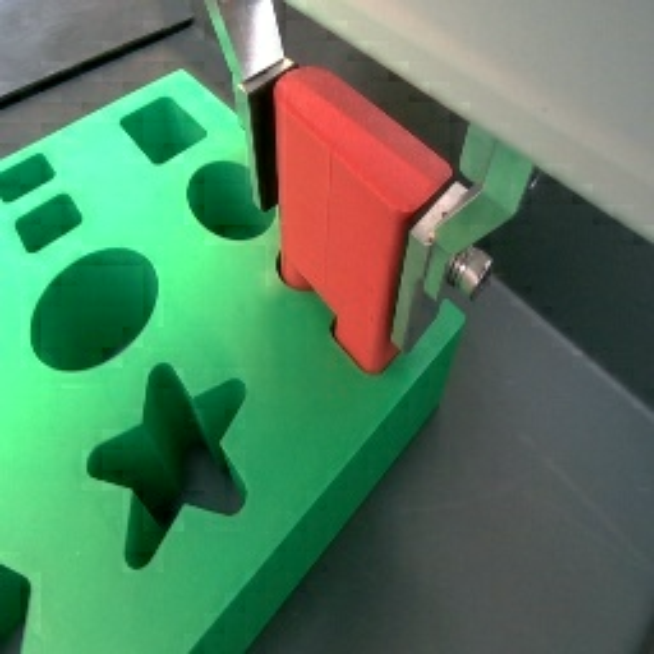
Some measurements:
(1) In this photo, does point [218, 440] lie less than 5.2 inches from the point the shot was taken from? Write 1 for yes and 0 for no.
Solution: 0
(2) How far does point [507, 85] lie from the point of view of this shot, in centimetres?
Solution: 6.8 centimetres.
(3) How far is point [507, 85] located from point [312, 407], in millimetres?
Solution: 101 millimetres.
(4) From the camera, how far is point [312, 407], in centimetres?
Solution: 14.6 centimetres.
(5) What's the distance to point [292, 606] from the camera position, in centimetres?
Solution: 16.0 centimetres.
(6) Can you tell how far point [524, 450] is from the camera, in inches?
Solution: 7.4 inches.
